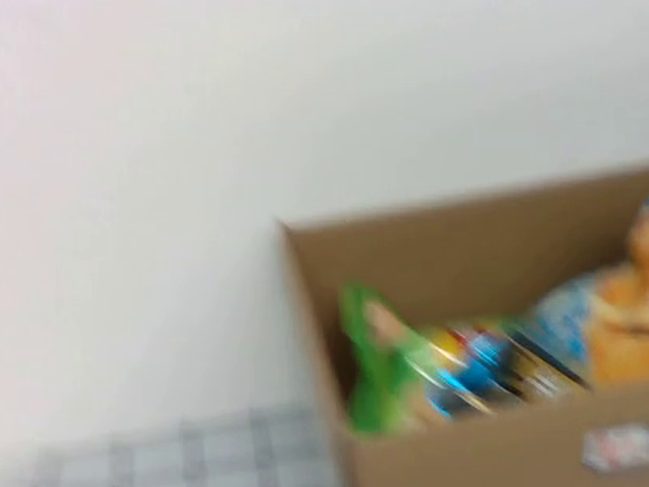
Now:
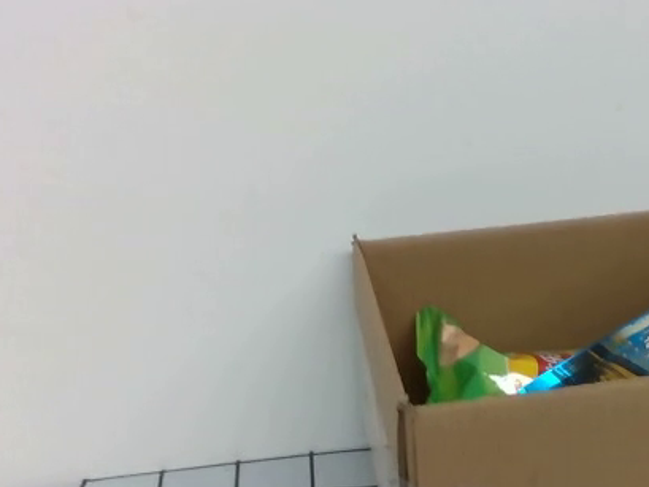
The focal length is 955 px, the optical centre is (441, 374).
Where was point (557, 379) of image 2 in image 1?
[479, 364]
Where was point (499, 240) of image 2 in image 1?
[415, 226]
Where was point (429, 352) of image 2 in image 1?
[358, 339]
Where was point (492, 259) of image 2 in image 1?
[410, 243]
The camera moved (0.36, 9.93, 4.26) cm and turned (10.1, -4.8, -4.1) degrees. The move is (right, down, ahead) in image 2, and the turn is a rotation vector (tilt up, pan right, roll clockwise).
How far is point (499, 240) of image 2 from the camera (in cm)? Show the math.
Match in image 1: (415, 226)
Lens distortion: small
Corrected for the turn = (415, 226) rotated by (-10.1, 4.8, 4.1) degrees = (500, 397)
Parallax in y = 397 - 240 = 157 px
Pixels from centre = 397 - 374 = 23 px
Depth = (focal length * move down - pixels from centre * move ahead) / parallax = (955 * 9.93 - 23 * 4.26) / 157 = (9483.15 - 97.98) / 157 = 9385.17 / 157 = 59.8 cm
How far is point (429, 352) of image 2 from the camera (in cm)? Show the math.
Match in image 1: (358, 339)
Lens distortion: small
Corrected for the turn = (358, 339) rotated by (-10.1, 4.8, 4.1) degrees = (435, 505)
Parallax in y = 505 - 352 = 153 px
Pixels from centre = 505 - 374 = 131 px
Depth = (focal length * move down - pixels from centre * move ahead) / parallax = (955 * 9.93 - 131 * 4.26) / 153 = (9483.15 - 558.06) / 153 = 8925.09 / 153 = 58.3 cm
